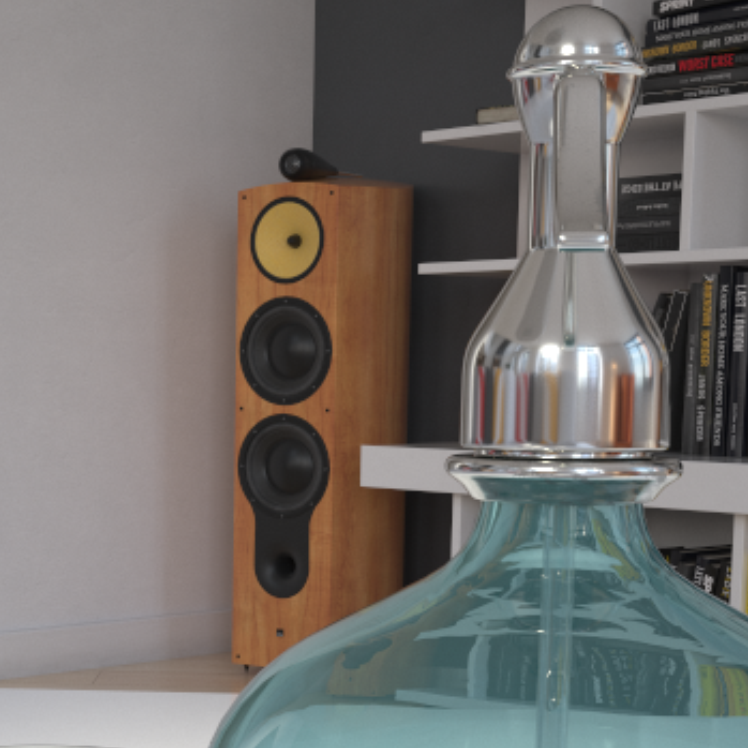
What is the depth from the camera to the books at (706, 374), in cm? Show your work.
Edge pixels: (711, 269), (701, 455)
Real span across the view ~ 32.9 cm
Span in the image = sqrt((711 - 701)**2 + (455 - 269)**2) = 186 px
Focal length ~ 1900 px
Distance = focal length * real span / span in the image = 1900 * 32.9 / 186 = 336.1 cm
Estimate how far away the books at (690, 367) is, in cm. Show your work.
Edge pixels: (694, 280), (687, 454)
Real span across the view ~ 31.0 cm
Span in the image = sqrt((694 - 687)**2 + (454 - 280)**2) = 174 px
Distance = focal length * real span / span in the image = 1900 * 31.0 / 174 = 338.5 cm
